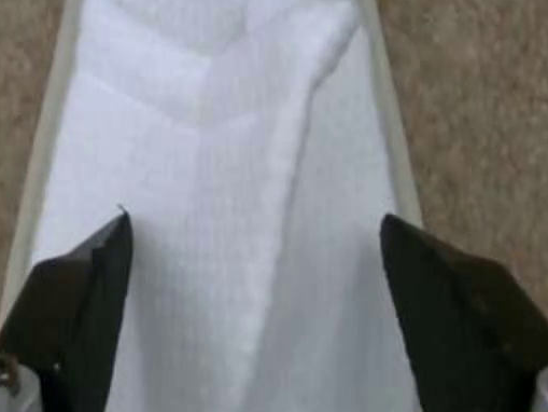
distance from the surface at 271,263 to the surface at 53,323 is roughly 6 cm
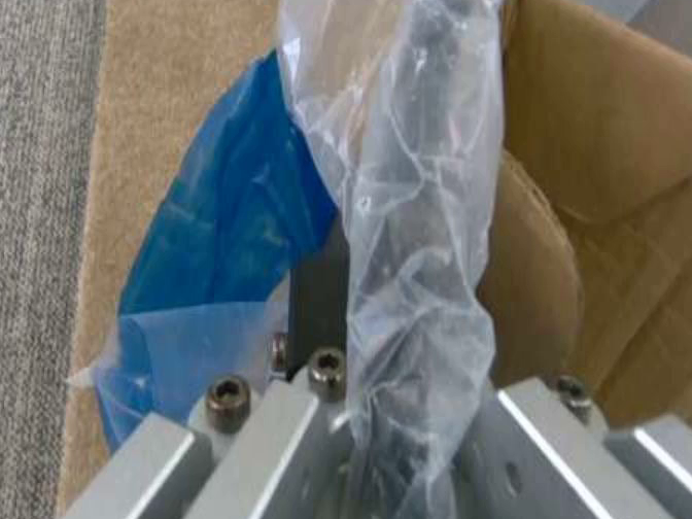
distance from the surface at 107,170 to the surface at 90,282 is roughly 7 cm
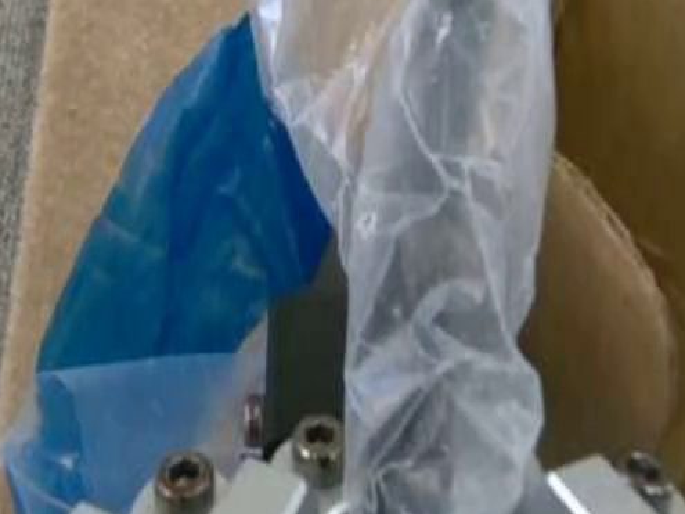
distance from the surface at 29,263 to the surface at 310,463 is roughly 36 cm
